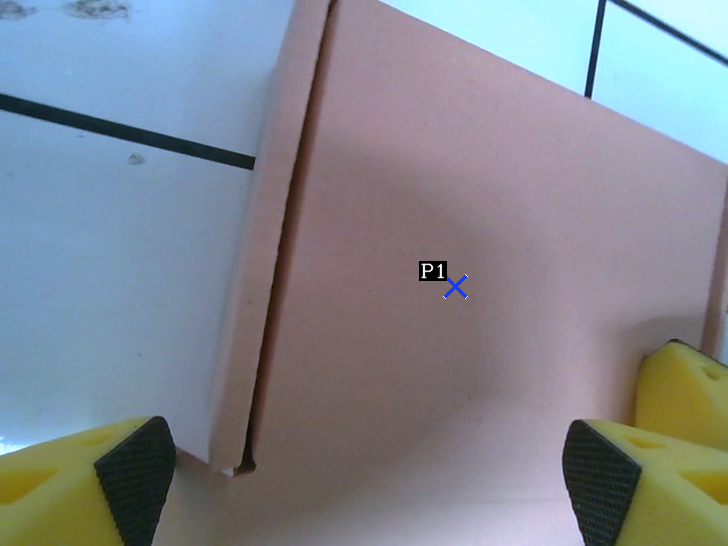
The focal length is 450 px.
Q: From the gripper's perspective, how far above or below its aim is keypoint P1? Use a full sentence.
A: In the wrist camera image, the vertical offset of keypoint P1 from the gripper's pointing line is 2 cm up.
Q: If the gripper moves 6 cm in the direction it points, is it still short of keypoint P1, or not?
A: No
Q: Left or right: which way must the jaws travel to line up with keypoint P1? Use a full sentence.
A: For alignment with keypoint P1, the direction of travel is right.
